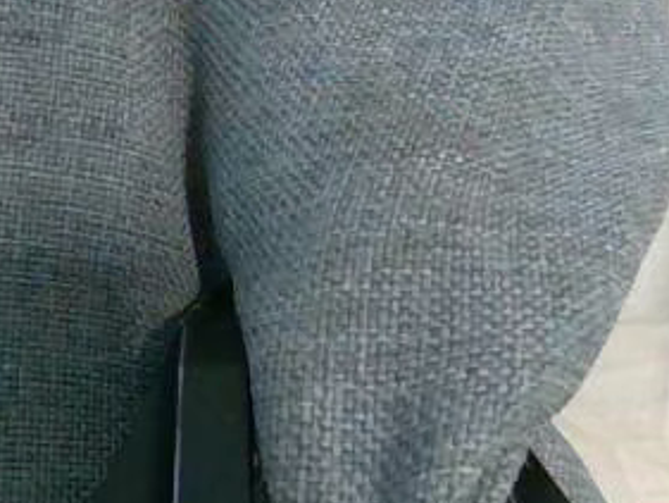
**Question:** Need depth of pixel [441, 153] from the camera. No need to be exact. Reply in plain English.
**Answer:** It's about 8 cm away.

**Question:** Find the distance between pixel [246, 65] and the camera. No need to be exact. Reply in plain English.
**Answer:** Around 9 cm.

**Question:** Estimate depth: pixel [410, 65]. No need to be exact. Reply in plain English.
**Answer:** About 9 cm from the camera.

